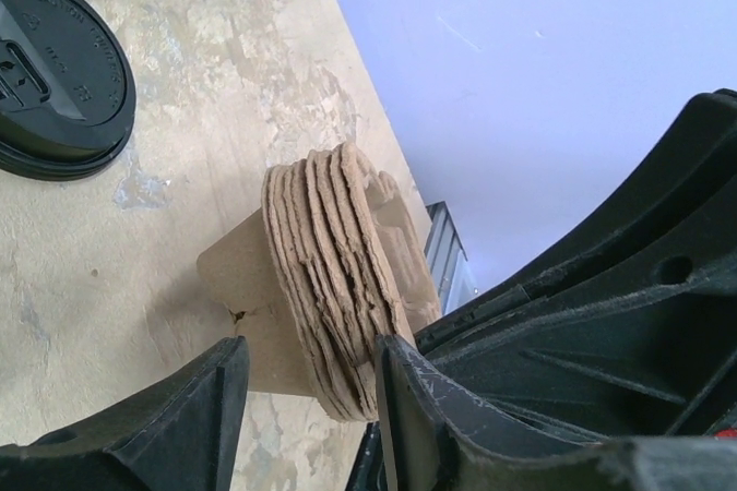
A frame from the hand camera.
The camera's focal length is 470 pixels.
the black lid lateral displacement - 11 cm left.
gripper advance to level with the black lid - 9 cm.
